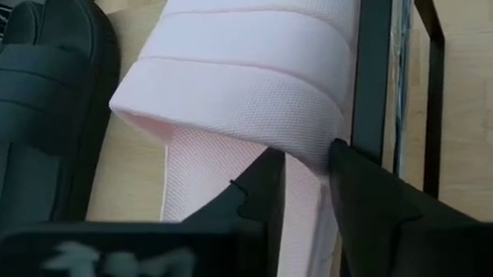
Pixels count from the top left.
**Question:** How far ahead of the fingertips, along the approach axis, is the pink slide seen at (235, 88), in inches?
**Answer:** 0.4 inches.

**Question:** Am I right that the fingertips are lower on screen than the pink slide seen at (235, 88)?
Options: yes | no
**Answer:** yes

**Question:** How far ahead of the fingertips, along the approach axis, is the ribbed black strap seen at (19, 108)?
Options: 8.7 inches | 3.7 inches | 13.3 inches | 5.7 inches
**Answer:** 3.7 inches

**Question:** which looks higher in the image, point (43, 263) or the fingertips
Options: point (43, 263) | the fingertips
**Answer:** the fingertips

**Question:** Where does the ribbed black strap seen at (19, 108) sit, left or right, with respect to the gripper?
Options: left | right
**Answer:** left

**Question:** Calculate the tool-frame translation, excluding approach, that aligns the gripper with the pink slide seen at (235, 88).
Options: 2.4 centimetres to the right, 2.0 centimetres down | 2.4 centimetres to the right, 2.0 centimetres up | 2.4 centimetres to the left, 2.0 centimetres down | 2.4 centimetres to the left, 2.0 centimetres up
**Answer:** 2.4 centimetres to the left, 2.0 centimetres up

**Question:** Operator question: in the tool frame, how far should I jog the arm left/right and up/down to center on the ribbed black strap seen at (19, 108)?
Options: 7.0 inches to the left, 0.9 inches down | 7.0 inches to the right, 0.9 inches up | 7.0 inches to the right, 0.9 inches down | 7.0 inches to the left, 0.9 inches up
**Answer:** 7.0 inches to the left, 0.9 inches down

